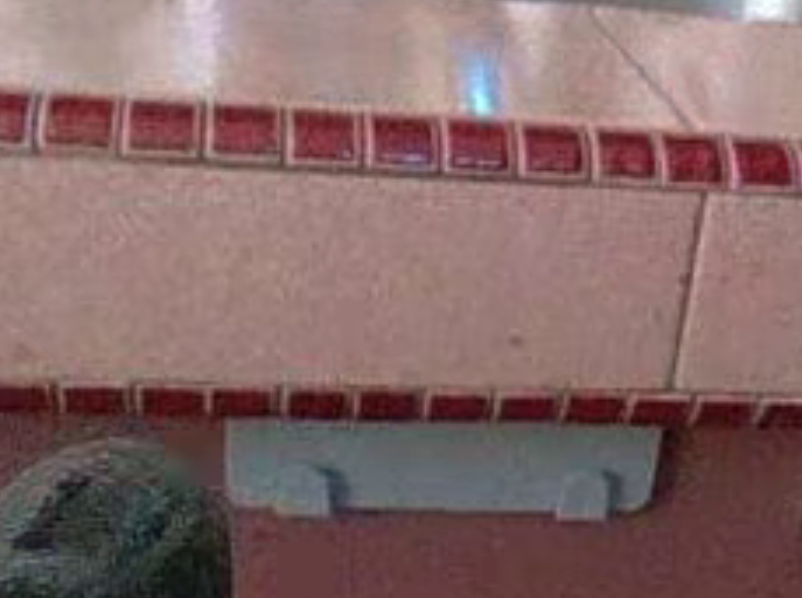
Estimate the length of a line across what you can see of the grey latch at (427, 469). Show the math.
Physical size ≈ 13.8 cm
Edges: (225, 467), (652, 473)
Size in pixels = √((652 - 225)² + (473 - 467)²) = 427 px
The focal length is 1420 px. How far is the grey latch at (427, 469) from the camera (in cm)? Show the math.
Depth = focal length × physical size / size in pixels = 1420 × 13.8 / 427 = 45.9 cm
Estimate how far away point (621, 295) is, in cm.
37.6
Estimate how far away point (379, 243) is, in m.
0.355
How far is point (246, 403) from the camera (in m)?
0.374
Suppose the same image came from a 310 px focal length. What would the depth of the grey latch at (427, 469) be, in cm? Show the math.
Depth = focal length × physical size / size in pixels = 310 × 13.8 / 427 = 10.0 cm
